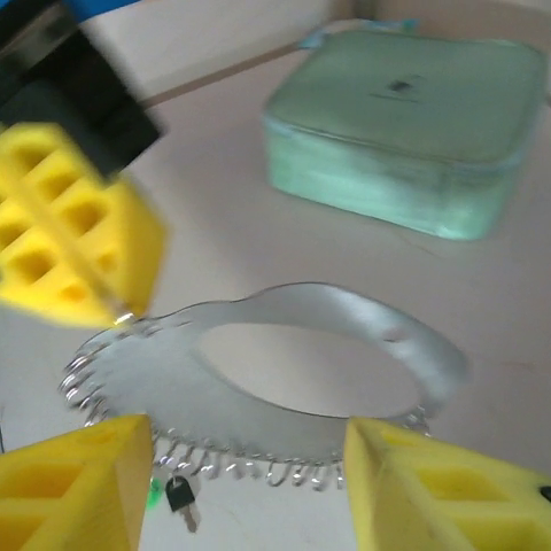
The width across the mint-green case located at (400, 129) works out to 0.251 meters.
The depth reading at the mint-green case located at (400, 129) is 0.425 meters.
